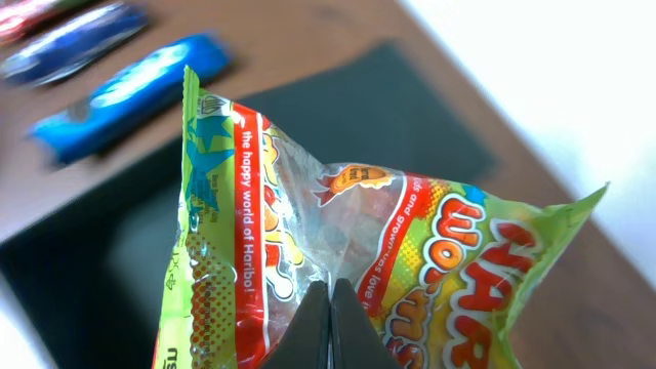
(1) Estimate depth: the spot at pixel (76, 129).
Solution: 29 cm
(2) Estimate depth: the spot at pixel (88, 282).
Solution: 28 cm
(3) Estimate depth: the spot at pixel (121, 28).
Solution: 34 cm
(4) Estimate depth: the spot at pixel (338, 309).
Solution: 8 cm
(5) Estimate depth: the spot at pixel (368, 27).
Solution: 39 cm
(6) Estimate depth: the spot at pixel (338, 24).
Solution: 39 cm
